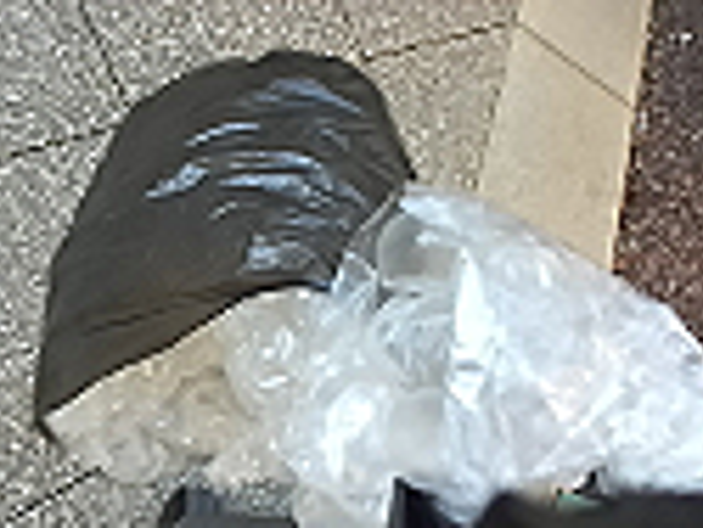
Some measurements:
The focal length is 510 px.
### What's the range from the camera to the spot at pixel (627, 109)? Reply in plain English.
In this image, the depth of the spot at pixel (627, 109) is roughly 1.657 m.

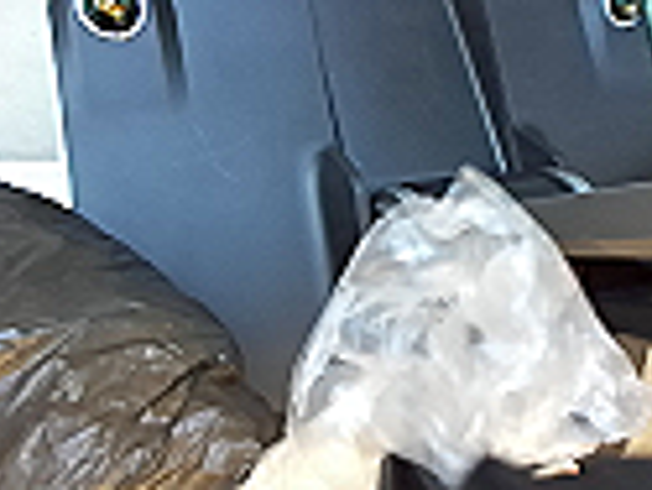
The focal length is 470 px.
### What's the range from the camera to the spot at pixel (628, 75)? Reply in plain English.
In this image, the depth of the spot at pixel (628, 75) is roughly 0.553 m.

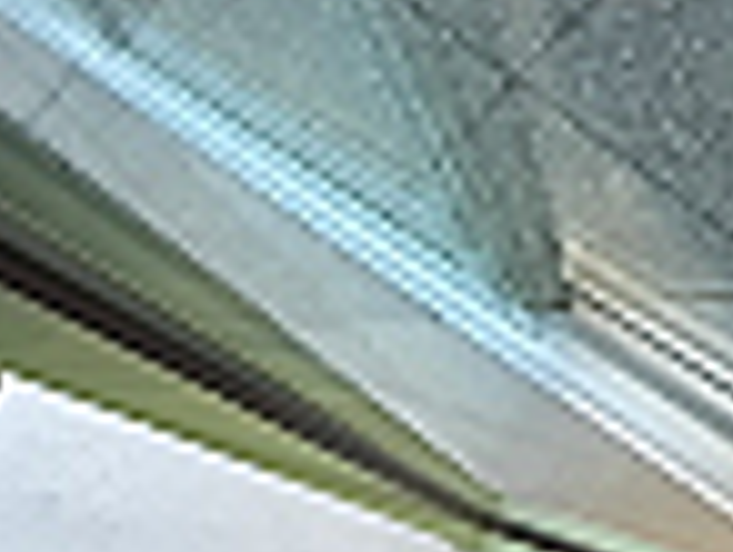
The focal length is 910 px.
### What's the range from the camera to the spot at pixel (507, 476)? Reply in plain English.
In this image, the depth of the spot at pixel (507, 476) is roughly 1.157 m.

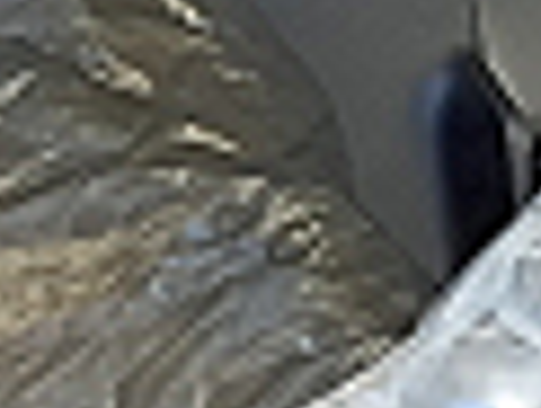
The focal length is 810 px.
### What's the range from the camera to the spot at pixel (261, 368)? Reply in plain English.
In this image, the depth of the spot at pixel (261, 368) is roughly 0.132 m.

